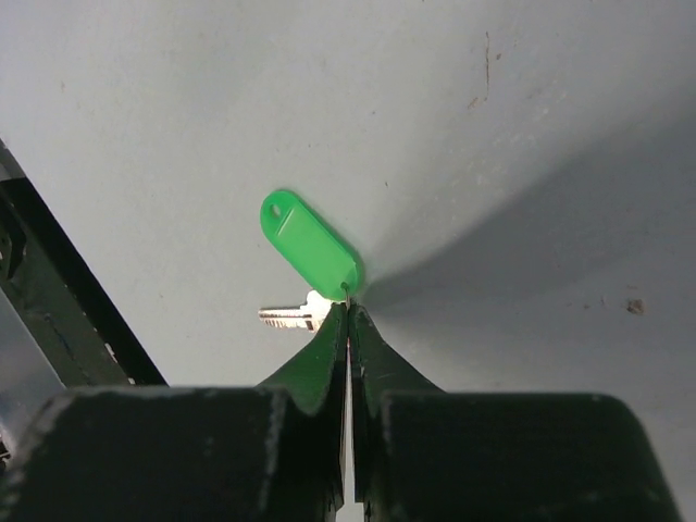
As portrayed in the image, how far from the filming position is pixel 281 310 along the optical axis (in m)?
0.18

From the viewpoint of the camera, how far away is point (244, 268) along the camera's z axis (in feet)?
0.61

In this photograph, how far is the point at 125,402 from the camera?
0.03 m

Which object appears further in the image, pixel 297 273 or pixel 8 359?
pixel 8 359

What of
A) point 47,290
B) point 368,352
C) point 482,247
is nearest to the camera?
point 368,352

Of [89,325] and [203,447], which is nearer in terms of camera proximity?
[203,447]

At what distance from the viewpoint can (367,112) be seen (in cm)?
12.8

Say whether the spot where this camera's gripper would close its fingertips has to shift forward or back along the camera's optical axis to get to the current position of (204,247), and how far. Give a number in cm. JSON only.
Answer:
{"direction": "forward", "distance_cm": 4.7}

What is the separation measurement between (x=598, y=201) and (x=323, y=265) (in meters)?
0.09

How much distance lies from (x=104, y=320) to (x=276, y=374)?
10.56 inches

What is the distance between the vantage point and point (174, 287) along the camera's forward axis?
0.22 meters

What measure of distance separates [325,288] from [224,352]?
0.296 feet

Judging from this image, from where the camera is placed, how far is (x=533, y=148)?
0.350ft

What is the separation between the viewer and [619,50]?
0.09 metres

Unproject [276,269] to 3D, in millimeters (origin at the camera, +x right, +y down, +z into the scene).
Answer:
(-31, 2, 174)

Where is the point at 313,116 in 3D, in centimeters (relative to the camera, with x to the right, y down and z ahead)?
(-1.3, -4.8, 13.9)

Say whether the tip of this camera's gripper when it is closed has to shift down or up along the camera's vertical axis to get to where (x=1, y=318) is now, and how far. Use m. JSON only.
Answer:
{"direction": "down", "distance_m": 0.036}

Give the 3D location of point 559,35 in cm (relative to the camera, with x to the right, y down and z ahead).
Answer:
(4.7, -5.2, 9.6)

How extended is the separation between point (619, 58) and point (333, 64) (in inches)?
2.99

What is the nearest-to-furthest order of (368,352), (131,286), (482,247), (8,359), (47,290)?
1. (368,352)
2. (482,247)
3. (131,286)
4. (47,290)
5. (8,359)

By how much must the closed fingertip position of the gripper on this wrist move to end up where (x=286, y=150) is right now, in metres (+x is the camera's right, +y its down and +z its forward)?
(-0.022, -0.057, 0.001)

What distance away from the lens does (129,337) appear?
0.30m

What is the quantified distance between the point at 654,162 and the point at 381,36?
0.08 meters

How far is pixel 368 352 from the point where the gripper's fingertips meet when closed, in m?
0.05

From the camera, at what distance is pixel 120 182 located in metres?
0.22

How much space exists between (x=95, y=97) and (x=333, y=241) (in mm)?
150

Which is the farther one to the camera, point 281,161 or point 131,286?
point 131,286
